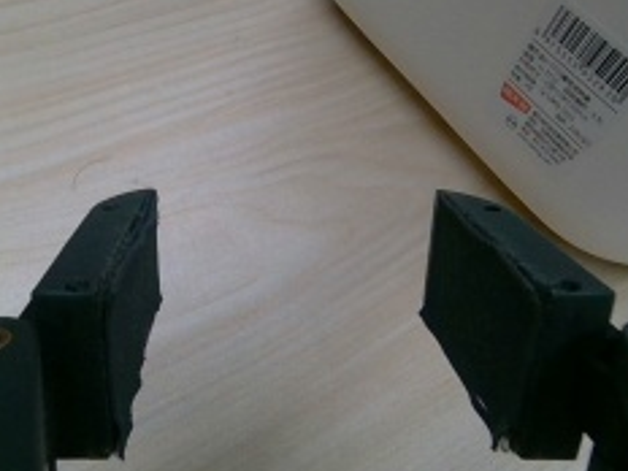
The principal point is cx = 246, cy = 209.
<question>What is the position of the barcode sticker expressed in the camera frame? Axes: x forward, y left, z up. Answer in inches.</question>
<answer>(5.4, -3.0, 1.1)</answer>
